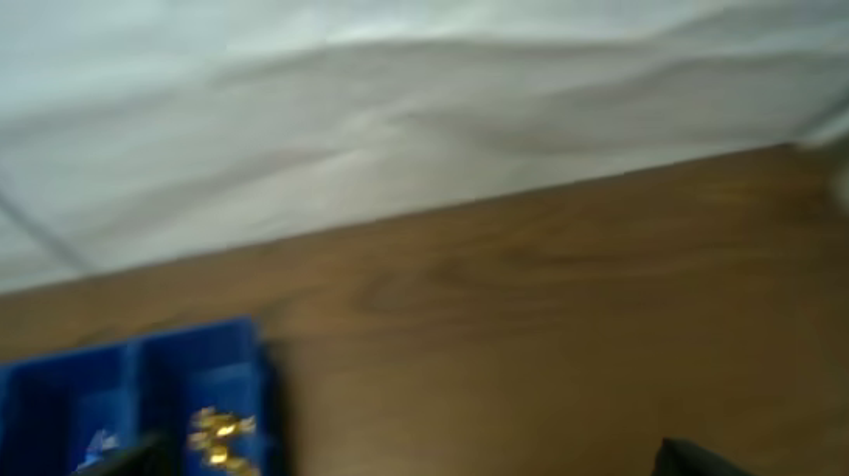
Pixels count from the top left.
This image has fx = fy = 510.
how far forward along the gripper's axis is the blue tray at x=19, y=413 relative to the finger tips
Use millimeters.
215
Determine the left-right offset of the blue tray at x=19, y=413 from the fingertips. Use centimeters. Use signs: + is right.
-31.4
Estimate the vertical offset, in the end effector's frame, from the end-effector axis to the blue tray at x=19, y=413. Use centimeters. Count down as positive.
19.7
